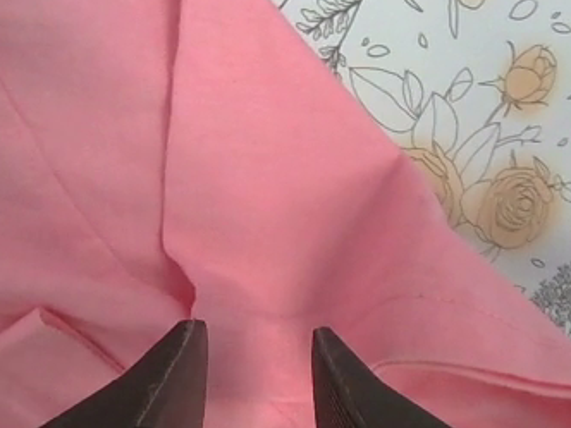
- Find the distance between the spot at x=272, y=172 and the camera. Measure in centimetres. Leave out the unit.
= 18
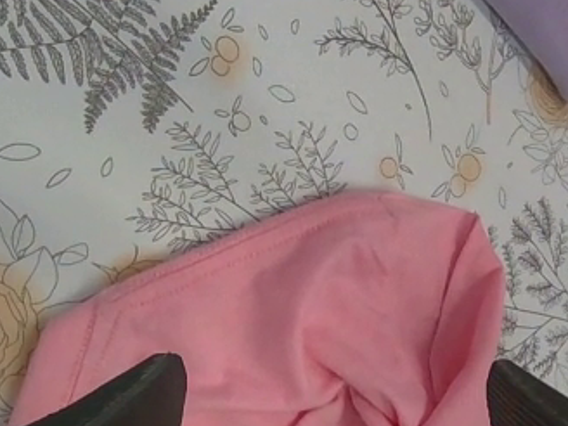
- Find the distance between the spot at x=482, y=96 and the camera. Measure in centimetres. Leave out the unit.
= 29
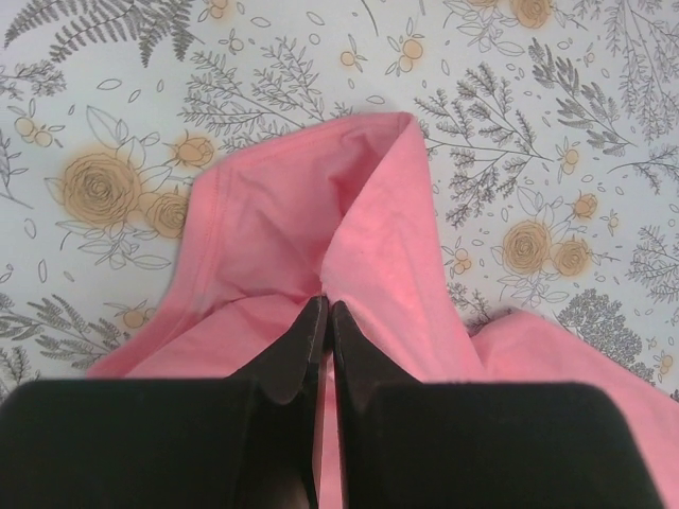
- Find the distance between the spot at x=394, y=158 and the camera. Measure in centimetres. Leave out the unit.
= 22
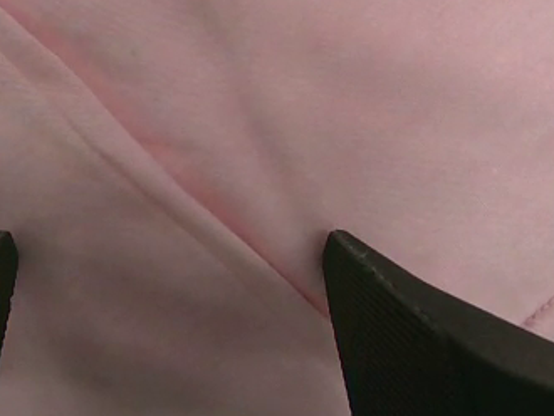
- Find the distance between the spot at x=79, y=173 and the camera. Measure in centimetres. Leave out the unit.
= 14
